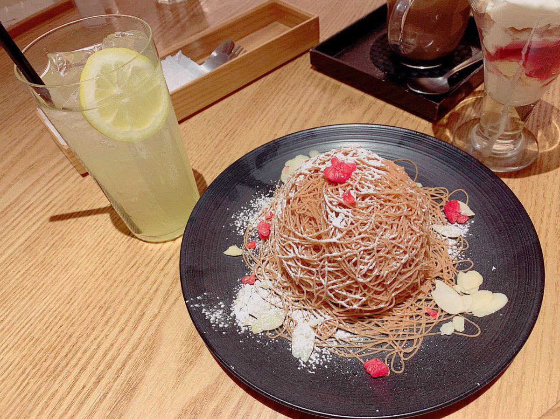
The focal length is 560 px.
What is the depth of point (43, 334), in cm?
35.8
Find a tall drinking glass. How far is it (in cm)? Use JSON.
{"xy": [118, 119], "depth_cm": 32.5}
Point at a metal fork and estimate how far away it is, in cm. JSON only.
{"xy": [221, 58], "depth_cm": 50.4}
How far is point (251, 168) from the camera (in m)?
0.396
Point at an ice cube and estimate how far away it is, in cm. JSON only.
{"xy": [66, 75], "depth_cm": 34.4}
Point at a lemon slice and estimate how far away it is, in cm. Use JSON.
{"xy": [123, 94], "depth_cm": 32.0}
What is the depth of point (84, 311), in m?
0.365
